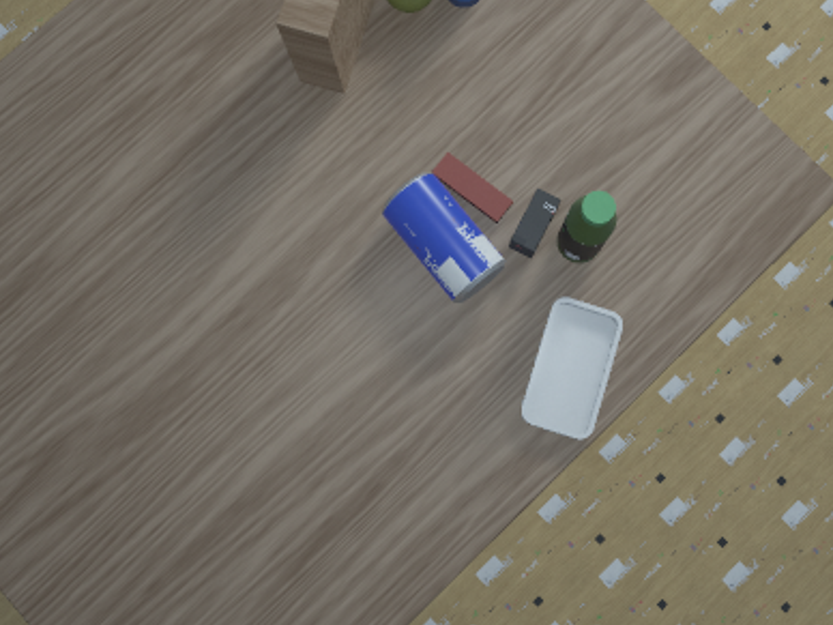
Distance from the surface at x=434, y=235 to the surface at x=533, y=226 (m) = 0.104
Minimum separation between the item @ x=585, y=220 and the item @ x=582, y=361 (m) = 0.040
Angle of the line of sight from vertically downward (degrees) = 9
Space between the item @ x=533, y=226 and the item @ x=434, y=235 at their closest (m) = 0.017
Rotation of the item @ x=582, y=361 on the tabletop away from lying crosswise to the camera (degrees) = 72
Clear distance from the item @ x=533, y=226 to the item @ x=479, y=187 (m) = 0.017
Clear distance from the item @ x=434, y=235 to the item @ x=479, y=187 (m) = 0.012
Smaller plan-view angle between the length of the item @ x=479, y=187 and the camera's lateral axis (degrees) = 38
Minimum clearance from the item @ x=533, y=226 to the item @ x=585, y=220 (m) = 0.012
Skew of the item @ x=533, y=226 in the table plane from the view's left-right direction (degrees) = 62
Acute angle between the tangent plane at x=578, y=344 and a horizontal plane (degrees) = 0
